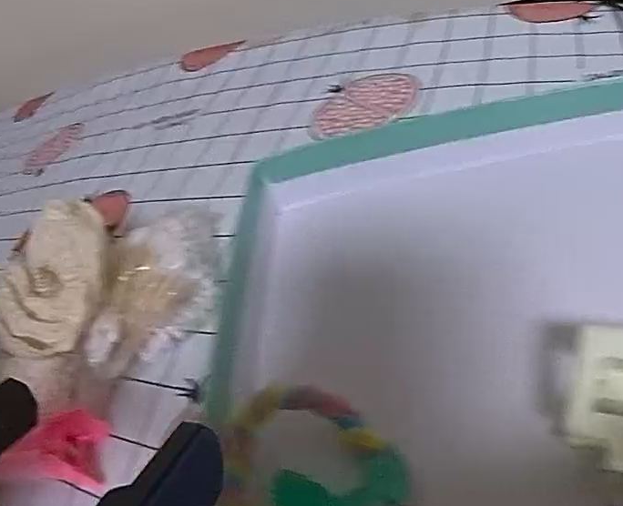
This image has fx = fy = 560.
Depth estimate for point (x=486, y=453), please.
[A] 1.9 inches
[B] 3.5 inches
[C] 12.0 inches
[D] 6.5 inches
D
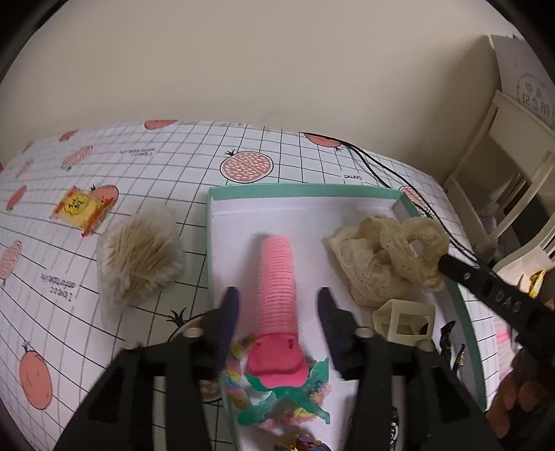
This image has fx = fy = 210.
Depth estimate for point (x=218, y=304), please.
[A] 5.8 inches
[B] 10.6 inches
A
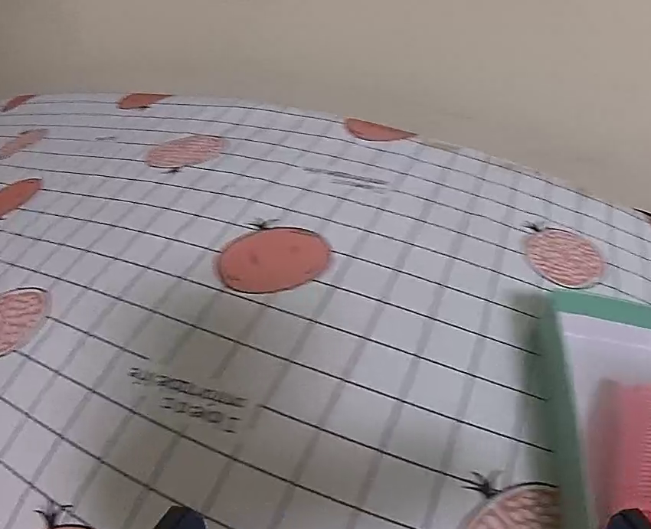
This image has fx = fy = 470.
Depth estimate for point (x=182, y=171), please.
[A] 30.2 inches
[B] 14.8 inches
B
